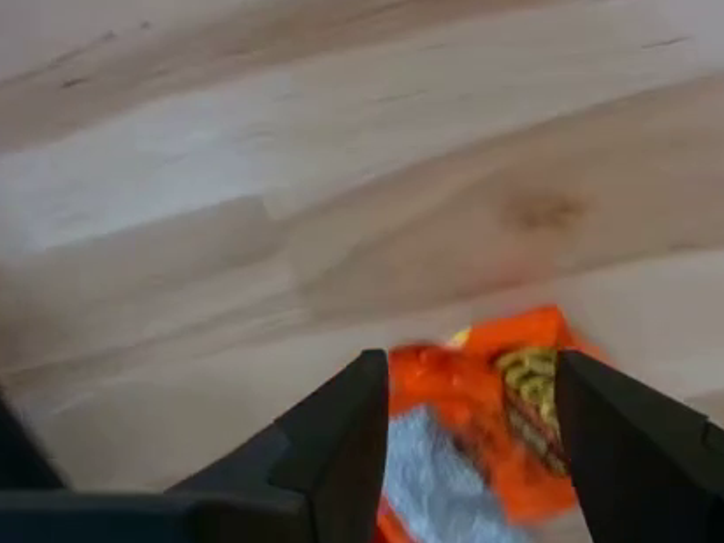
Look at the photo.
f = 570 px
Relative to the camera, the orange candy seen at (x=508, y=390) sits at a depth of 142 millimetres.
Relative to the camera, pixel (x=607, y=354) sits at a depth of 154 millimetres.
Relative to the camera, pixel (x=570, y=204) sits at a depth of 137 millimetres.
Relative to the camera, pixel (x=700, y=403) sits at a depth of 156 millimetres.
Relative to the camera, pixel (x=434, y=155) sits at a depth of 138 millimetres.
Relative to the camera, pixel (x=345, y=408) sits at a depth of 80 millimetres.
